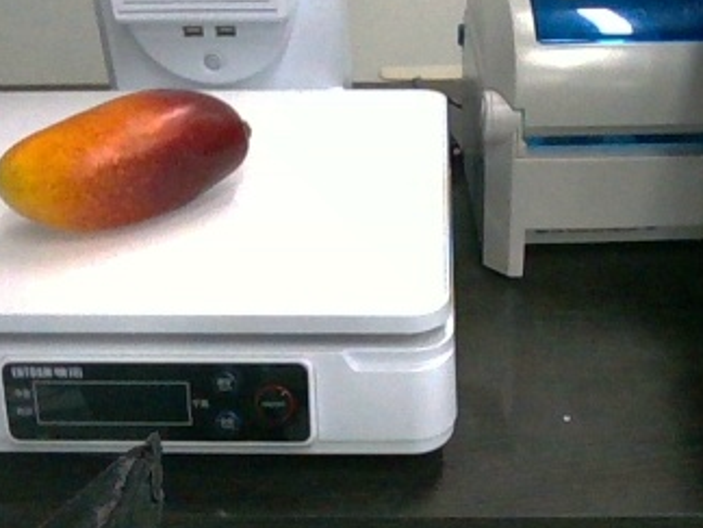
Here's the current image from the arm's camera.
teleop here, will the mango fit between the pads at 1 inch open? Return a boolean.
false

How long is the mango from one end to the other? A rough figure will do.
It comes to about 5 inches.

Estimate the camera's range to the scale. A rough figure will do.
17 inches or so.

